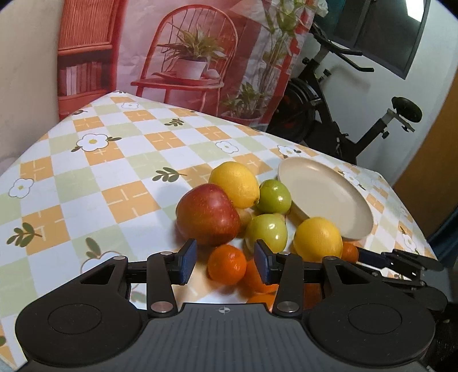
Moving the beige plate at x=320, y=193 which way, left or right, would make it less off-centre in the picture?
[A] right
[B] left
[B] left
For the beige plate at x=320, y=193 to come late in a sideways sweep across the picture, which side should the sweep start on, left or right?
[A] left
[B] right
[A] left
